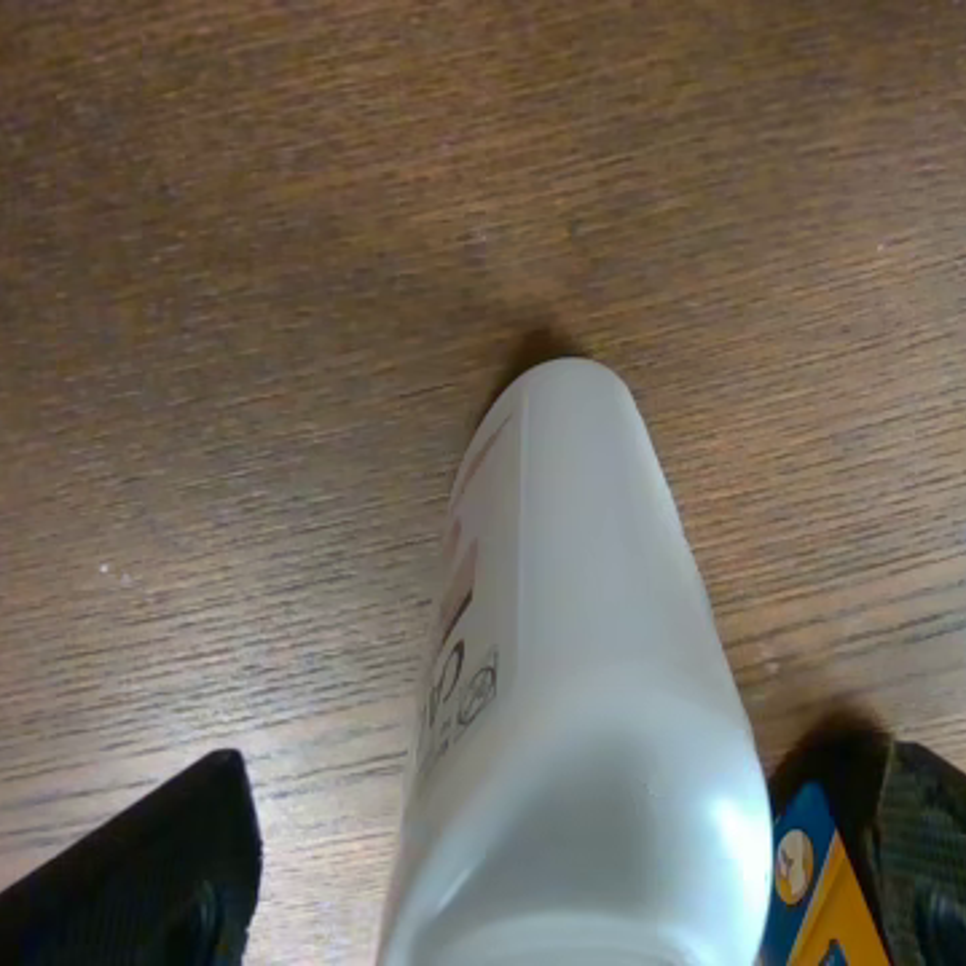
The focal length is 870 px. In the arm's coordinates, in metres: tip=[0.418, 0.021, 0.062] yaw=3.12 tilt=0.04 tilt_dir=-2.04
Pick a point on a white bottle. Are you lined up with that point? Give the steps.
White bottle: at (586, 849)
Where the gripper would land: (563, 510)
Gap right in the picture ≈ 0.002 m
Gap up in the picture ≈ 0.019 m (measured parallel to the ground, though from here the point appears below the landing spot)
Picture right, in the arm's axes = (cos(yaw), sin(yaw)) = (cos(3.12), sin(3.12)) = (-1.000, 0.022)
Picture up, in the arm's axes = (-sin(yaw), cos(yaw)) = (-0.022, -1.000)
Move = gap right * picture right + gap up * picture up = 0.002 * (-1.000, 0.022) + 0.019 * (-0.022, -1.000) = (-0.002, -0.019) m
Goal = tip + move = (0.418, 0.021) + (-0.002, -0.019) = (0.416, 0.002) m
Distance to move = sqrt((-0.002)^2 + (-0.019)^2) = 0.019 m
Lined up (within 0.02 m)? 0.019 < 0.02, so yes
